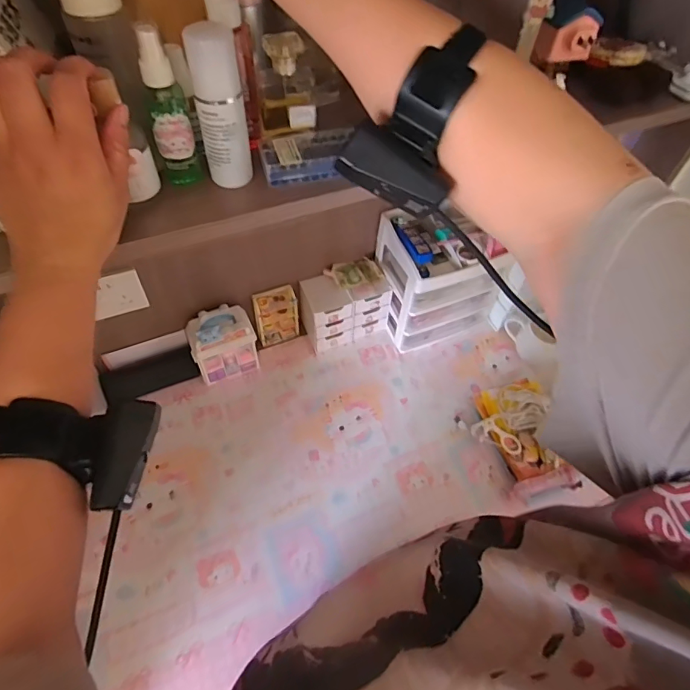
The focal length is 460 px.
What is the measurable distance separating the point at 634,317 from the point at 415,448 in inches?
24.91

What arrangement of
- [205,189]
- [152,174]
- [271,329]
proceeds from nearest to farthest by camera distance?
[152,174] → [205,189] → [271,329]

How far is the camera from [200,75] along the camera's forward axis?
0.340 metres

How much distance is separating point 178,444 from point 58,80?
643mm

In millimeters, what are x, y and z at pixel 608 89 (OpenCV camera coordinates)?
(314, -308, 533)

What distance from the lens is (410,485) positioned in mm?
795

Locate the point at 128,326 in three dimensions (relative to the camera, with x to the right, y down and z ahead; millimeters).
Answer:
(-394, -38, 843)

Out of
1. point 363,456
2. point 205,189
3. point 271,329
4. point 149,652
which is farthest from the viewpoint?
point 271,329

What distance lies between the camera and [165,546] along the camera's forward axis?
0.721 meters

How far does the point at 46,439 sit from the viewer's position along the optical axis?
0.955 feet

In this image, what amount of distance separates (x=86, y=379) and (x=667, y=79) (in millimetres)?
720

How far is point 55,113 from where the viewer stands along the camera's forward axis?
11.32 inches

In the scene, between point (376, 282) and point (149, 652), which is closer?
point (149, 652)

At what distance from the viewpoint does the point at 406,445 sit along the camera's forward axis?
0.827 metres

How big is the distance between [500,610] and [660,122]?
0.717 meters

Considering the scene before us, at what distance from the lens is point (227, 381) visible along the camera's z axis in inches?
34.66

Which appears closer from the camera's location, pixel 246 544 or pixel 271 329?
pixel 246 544

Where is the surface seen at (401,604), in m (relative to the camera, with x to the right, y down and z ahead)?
(0.033, 0.152, 0.288)

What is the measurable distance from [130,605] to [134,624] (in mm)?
24

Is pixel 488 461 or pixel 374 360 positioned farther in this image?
pixel 374 360

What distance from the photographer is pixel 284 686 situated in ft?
0.886

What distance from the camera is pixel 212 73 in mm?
341

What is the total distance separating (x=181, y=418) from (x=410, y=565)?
2.070 ft
